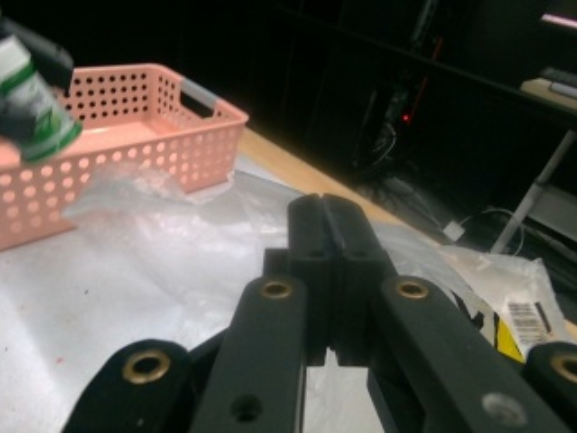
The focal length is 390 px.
depth reading for the surface at column 406, row 22 (m): 1.81
foreground pick, the surface at column 132, row 87 vs the surface at column 54, row 110: surface at column 54, row 110
spatial distance the surface at column 406, row 22 to the surface at column 139, row 38 (m): 1.21
Euclidean the surface at column 428, row 38–the surface at column 54, row 110 (m): 1.95
sensor-to-surface at column 139, row 38 distance (m): 1.27
the surface at column 428, row 38 depth (from camera) (m): 1.82
the surface at column 446, row 71 depth (from camera) (m): 0.99
the surface at column 462, row 199 distance from lens (m): 1.76
